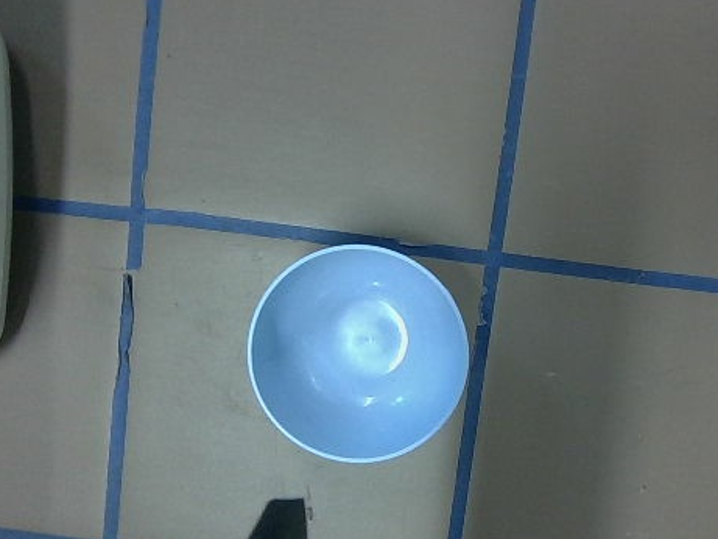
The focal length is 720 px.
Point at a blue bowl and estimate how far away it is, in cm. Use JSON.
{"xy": [357, 337], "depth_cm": 49.2}
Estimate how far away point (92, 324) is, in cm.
49.8
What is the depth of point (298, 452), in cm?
51.1
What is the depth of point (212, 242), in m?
0.492
